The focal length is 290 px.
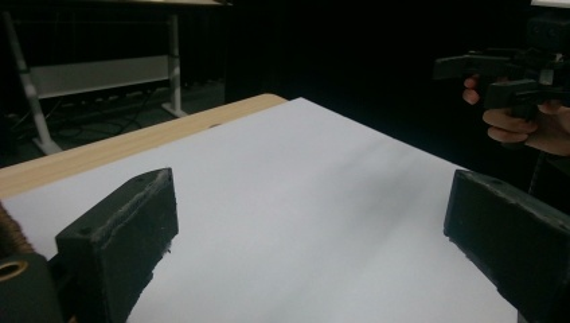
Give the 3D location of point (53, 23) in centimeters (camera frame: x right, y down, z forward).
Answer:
(-132.4, -78.8, 165.9)

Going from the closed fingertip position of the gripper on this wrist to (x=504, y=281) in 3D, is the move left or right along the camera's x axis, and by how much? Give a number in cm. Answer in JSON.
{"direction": "right", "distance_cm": 4.6}

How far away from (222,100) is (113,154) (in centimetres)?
201.6

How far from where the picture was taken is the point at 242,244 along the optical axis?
0.33 metres

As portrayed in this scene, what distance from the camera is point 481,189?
0.08m

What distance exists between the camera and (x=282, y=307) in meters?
0.28

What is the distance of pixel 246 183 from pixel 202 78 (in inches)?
94.77

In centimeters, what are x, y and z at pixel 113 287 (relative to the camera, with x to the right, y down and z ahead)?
(-3.6, 2.7, 6.1)

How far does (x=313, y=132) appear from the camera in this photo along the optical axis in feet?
1.95

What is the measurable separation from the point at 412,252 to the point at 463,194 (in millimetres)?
315

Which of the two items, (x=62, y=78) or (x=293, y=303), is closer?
(x=293, y=303)

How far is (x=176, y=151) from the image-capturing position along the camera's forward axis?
458 mm

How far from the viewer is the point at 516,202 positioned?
7.2 centimetres

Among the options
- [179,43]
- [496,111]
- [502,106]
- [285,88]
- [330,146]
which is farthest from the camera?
[179,43]

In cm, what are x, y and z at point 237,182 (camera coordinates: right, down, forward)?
(-6.7, 3.1, 42.1)

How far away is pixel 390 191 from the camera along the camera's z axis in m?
0.47

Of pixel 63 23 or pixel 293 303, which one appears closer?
pixel 293 303

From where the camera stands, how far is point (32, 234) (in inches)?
11.54

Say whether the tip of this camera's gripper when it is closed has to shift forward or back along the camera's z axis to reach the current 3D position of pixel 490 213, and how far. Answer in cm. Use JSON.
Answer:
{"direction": "back", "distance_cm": 3.4}

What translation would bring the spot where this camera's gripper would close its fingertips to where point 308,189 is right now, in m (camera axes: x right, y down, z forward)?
(0.026, 0.036, 0.324)

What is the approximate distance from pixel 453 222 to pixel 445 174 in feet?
1.70

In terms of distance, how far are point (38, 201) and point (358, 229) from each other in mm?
384

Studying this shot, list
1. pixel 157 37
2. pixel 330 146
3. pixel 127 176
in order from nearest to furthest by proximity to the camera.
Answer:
pixel 127 176, pixel 330 146, pixel 157 37

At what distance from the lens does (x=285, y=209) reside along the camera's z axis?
39.0 centimetres

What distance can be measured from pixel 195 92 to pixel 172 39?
69.6 cm

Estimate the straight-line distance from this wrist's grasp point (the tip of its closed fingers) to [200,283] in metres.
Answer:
0.22

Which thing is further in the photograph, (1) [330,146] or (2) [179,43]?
(2) [179,43]
